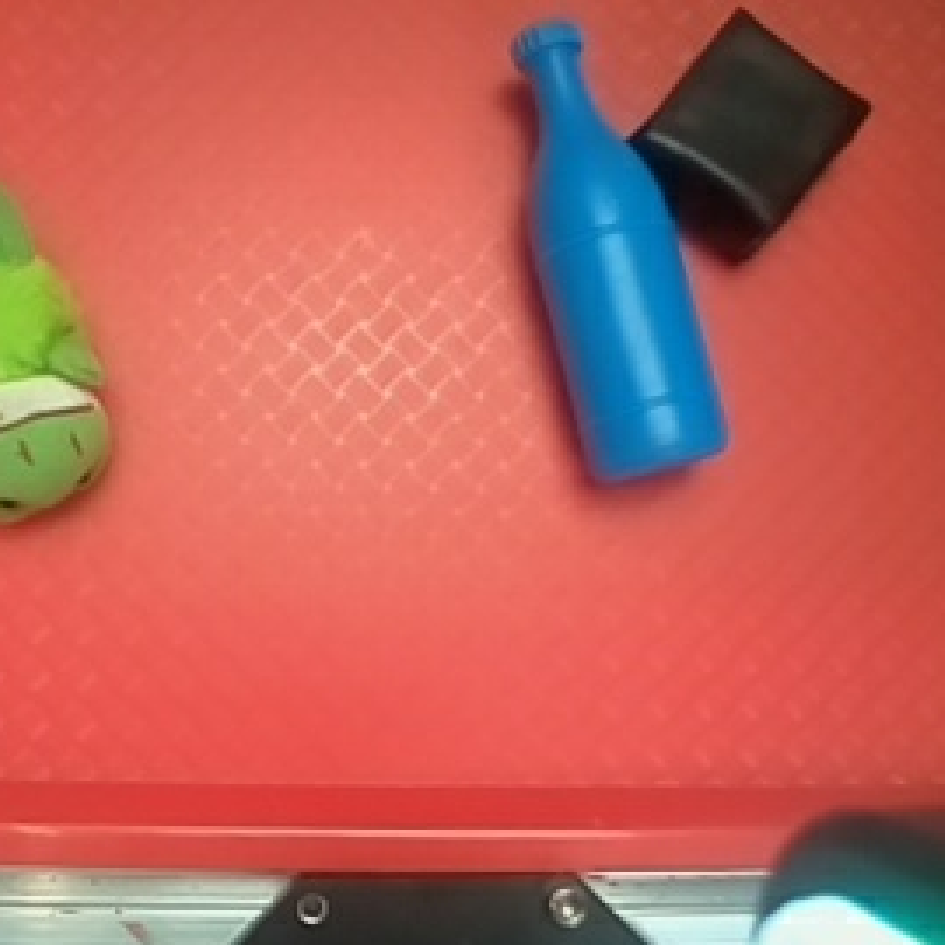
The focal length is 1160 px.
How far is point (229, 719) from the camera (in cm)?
28.2
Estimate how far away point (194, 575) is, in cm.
28.4
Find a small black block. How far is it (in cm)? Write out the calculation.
Pixel: (750, 131)
Endpoints: (679, 216), (805, 61)
Size in pixels = √((805 - 679)² + (216 - 61)²) = 200 px
Physical size ≈ 4.5 cm
Distance from the camera = focal length · physical size / size in pixels = 1160 · 4.5 / 200 = 26.1 cm
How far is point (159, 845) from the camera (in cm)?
26.9
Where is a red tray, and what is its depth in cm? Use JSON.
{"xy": [334, 670], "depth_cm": 28.4}
